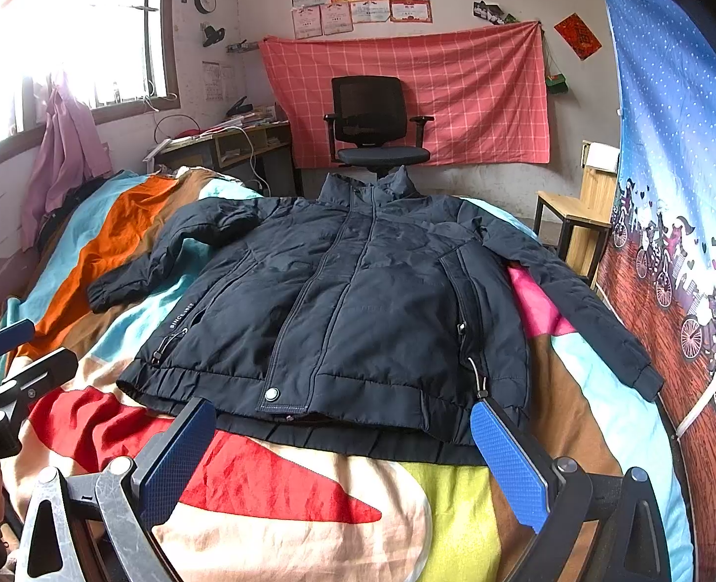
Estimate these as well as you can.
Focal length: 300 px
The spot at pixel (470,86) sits 60.8 in from the camera.
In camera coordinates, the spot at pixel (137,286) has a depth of 18.6 in.
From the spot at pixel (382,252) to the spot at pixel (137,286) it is 18.3 in.
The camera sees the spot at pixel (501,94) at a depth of 60.0 in.
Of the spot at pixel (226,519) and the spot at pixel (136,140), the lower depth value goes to the spot at pixel (226,519).
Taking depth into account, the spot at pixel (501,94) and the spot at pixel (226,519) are 89.6 in apart.
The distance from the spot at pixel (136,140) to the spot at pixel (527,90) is 89.6 in.
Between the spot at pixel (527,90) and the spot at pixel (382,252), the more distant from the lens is the spot at pixel (527,90).
